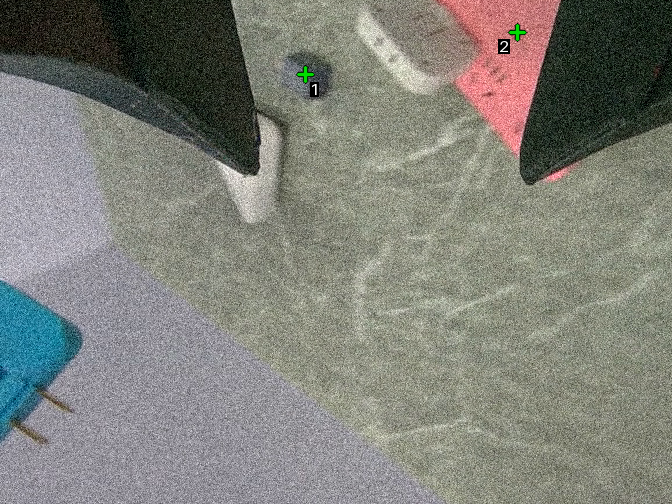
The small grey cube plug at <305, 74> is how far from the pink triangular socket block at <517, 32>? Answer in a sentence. The pink triangular socket block at <517, 32> and the small grey cube plug at <305, 74> are 189 mm apart.
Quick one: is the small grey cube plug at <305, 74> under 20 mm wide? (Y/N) N
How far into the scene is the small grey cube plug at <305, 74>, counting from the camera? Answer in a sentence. From where the picture was taken, the small grey cube plug at <305, 74> is about 380 mm away.
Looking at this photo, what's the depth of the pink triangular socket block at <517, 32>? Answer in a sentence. The camera is separated from the pink triangular socket block at <517, 32> by 252 mm.
